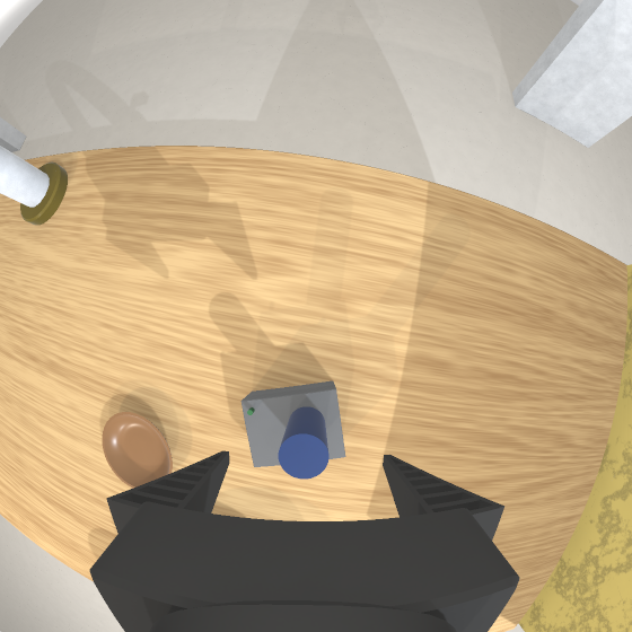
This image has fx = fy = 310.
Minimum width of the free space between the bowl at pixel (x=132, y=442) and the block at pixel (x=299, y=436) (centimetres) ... 8.8
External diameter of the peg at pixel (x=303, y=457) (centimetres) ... 2.9
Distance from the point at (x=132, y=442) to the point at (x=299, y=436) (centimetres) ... 22.3
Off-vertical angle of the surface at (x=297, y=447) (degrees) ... 90
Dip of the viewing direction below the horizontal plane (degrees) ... 86
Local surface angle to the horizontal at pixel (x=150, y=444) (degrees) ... 0
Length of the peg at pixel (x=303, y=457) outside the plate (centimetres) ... 6.8
